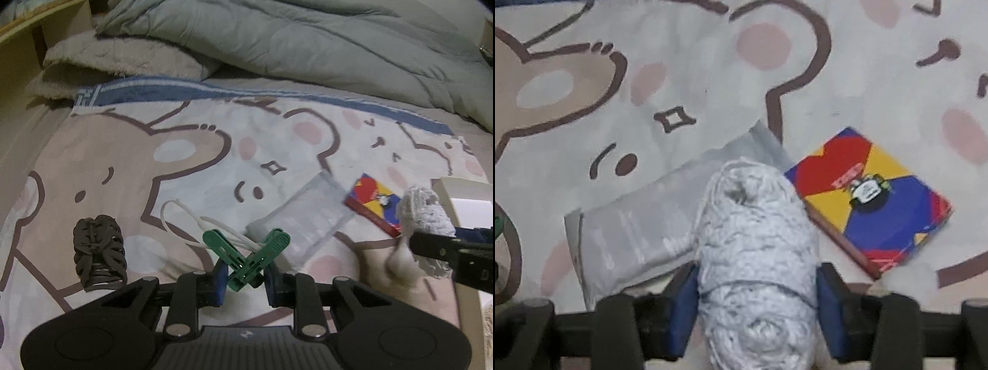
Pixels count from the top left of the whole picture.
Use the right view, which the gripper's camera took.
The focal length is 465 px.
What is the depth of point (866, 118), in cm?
31.9
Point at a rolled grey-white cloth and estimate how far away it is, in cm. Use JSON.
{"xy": [755, 276], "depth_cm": 12.0}
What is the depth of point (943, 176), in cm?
28.3
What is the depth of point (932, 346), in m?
0.087
